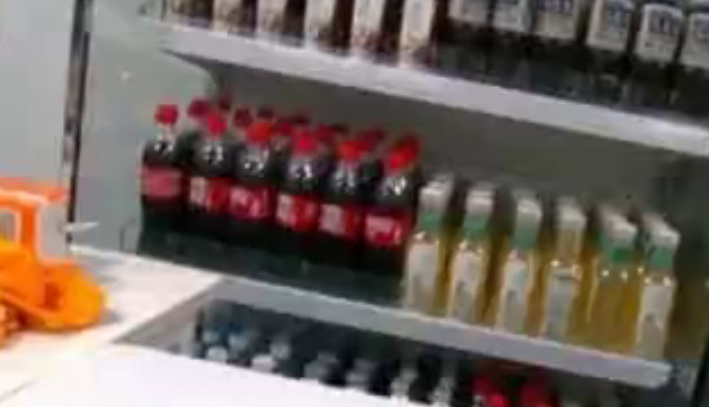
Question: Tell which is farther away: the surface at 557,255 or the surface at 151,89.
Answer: surface at 151,89

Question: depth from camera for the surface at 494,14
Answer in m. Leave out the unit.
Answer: 1.147

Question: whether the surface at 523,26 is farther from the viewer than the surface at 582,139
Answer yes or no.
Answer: no

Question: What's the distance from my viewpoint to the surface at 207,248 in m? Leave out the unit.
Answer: 1.216

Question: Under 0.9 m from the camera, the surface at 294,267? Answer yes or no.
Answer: no

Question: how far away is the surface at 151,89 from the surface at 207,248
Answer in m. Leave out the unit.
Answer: 0.500

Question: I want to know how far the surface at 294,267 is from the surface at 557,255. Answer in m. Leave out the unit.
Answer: 0.411

